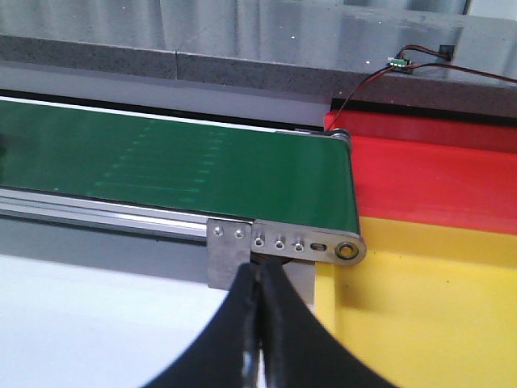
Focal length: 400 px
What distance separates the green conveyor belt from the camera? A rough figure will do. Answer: 35 centimeters
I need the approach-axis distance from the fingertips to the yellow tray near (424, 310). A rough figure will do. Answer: 16 centimeters
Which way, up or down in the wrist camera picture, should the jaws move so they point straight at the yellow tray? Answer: down
